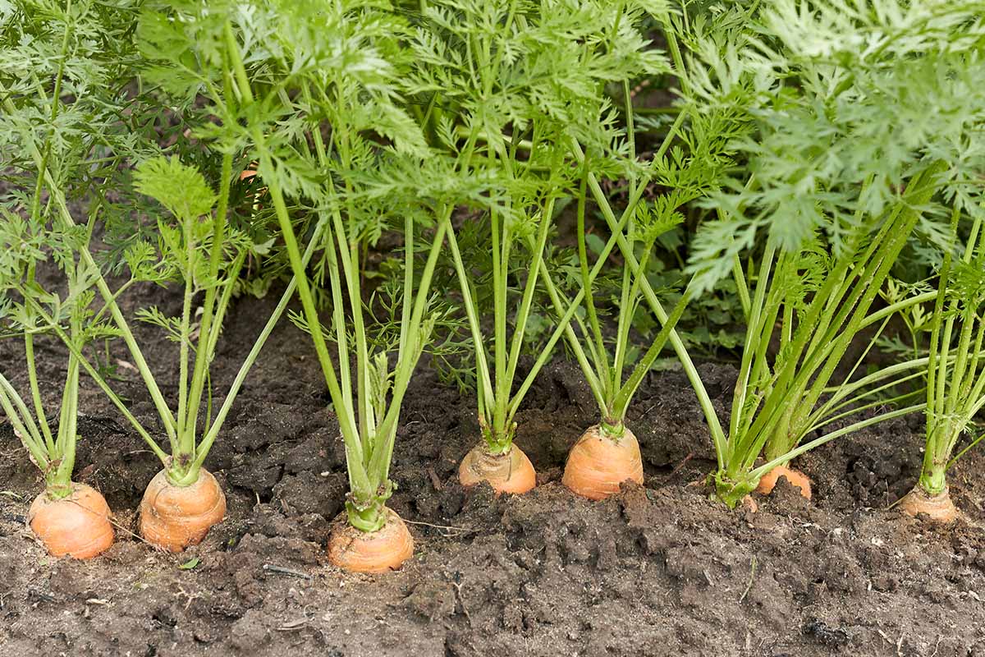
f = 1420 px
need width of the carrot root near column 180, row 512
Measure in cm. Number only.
4.2
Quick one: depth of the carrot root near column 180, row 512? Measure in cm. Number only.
65.8
